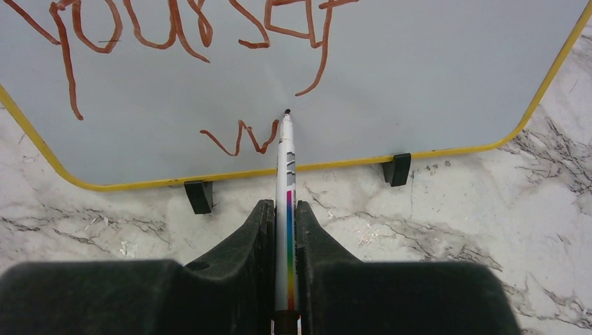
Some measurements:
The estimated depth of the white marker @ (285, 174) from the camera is 15.6 cm.
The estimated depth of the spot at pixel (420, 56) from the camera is 18.1 cm.
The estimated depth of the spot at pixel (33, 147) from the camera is 24.7 cm.
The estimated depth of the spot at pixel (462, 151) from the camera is 24.2 cm.
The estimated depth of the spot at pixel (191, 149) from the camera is 20.7 cm.
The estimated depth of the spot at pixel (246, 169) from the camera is 22.6 cm.
